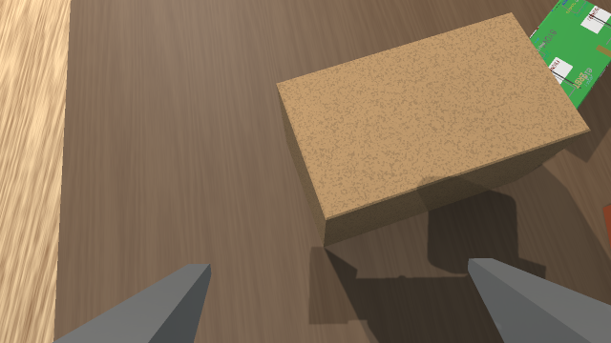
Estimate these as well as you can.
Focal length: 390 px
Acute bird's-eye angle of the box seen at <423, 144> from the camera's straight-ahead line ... 76 deg
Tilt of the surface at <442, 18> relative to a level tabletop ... 0 deg
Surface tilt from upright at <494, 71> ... 90 deg
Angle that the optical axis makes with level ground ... 70 deg
